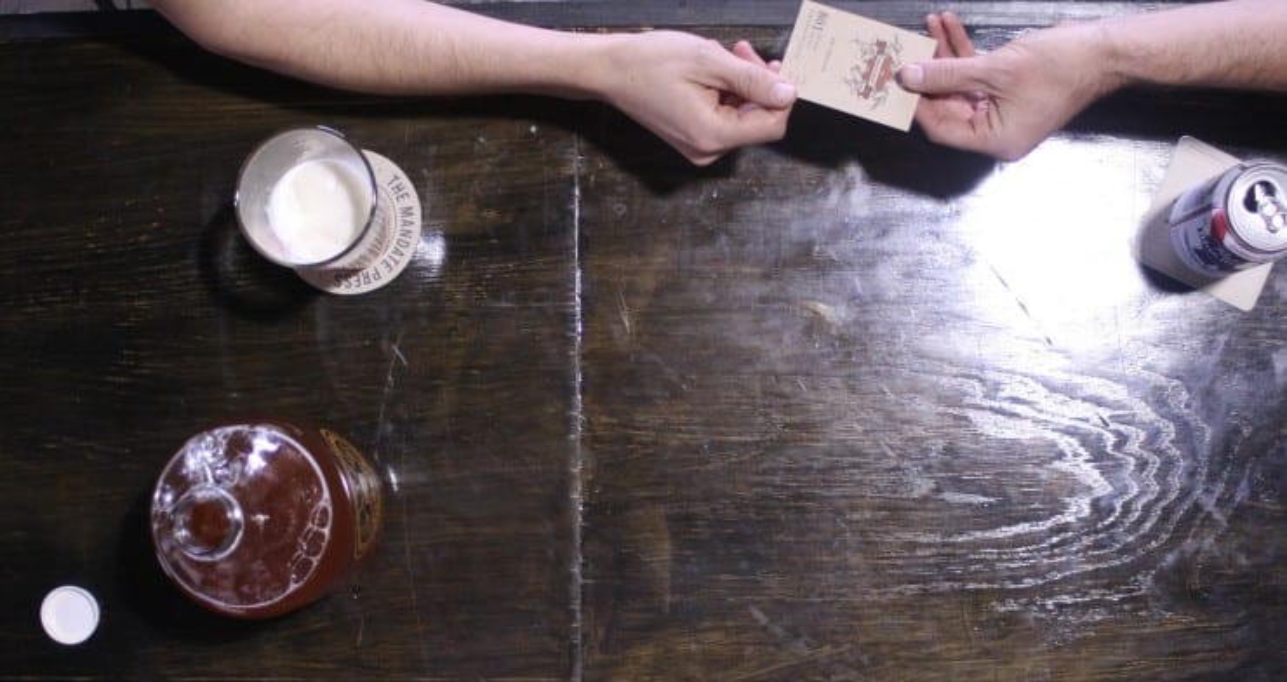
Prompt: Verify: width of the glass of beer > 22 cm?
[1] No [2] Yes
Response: 1

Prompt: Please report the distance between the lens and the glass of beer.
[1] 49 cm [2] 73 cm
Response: 2

